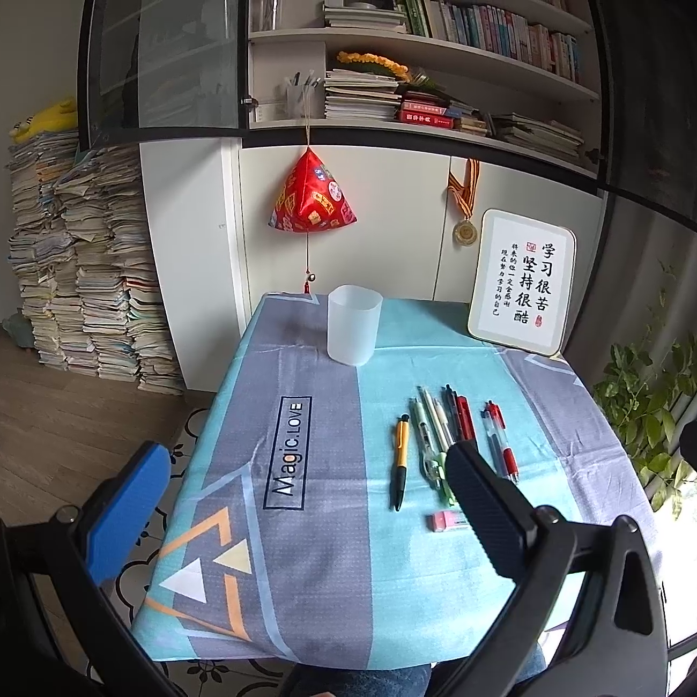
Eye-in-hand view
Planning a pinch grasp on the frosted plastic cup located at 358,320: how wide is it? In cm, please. Roughly 7.0 centimetres.
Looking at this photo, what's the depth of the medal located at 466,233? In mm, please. Close to 742 millimetres.
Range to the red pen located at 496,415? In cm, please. Looks like 37.6 centimetres.
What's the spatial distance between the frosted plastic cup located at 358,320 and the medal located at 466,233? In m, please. approx 0.524 metres
